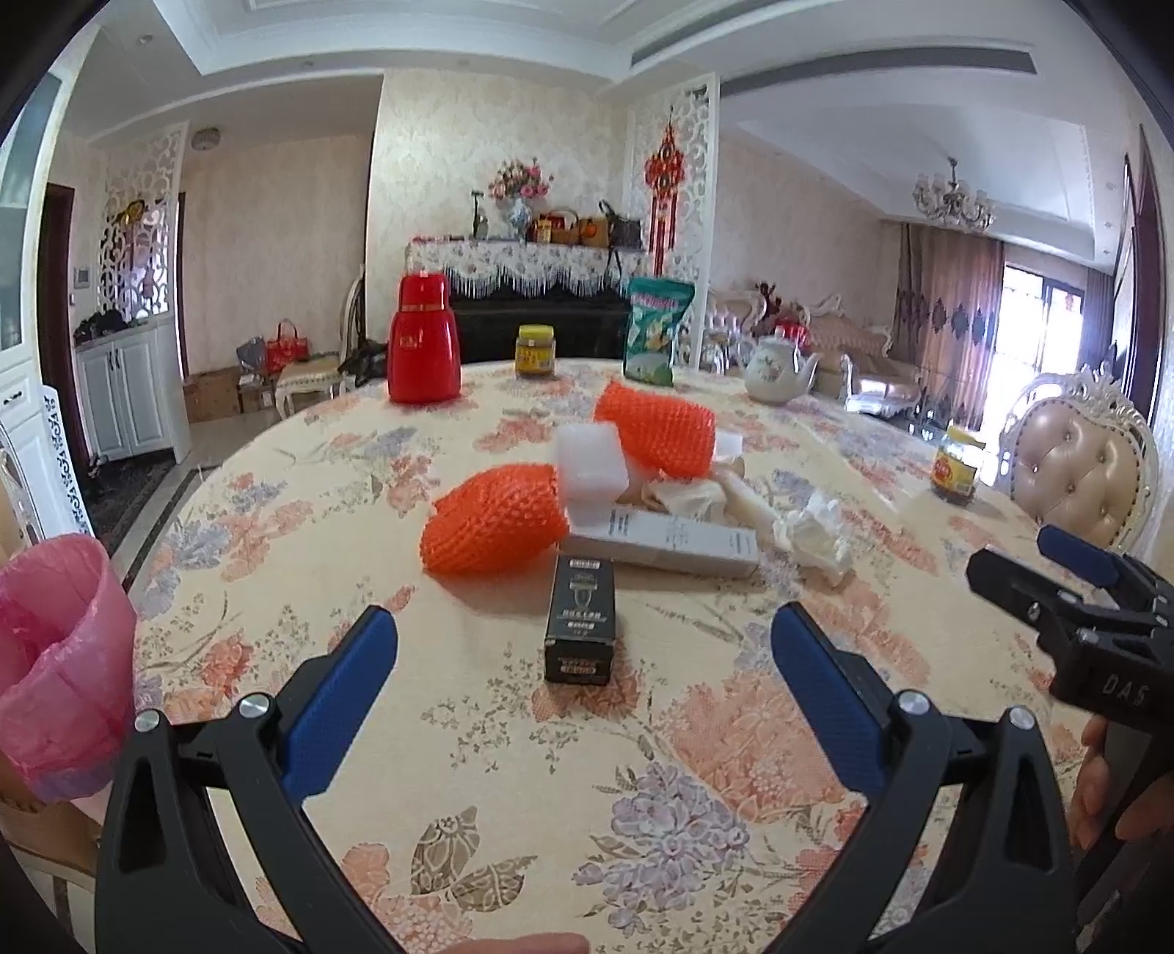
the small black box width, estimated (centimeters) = 3.8
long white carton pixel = <661, 542>
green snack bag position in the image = <655, 342>
